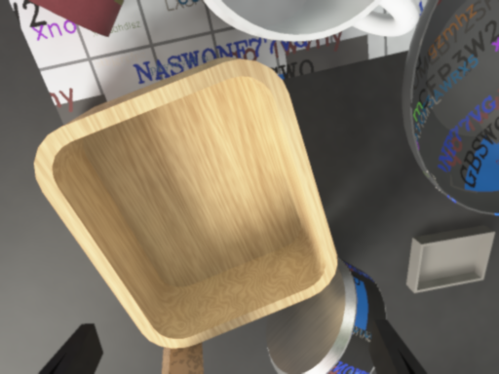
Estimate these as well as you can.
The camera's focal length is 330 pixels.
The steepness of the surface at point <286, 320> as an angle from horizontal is 90°.
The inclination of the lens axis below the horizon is 66°.
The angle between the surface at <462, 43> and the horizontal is 0°.
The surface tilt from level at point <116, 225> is 90°.
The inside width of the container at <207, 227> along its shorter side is 10.6 cm.
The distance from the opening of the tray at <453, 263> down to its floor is 0.9 cm.
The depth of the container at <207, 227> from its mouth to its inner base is 4.7 cm.
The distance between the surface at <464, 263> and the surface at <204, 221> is 22.9 cm.
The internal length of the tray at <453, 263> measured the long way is 6.0 cm.
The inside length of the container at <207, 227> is 12.8 cm.
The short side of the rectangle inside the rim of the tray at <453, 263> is 4.3 cm.
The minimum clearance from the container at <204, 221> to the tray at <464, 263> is 9.3 cm.
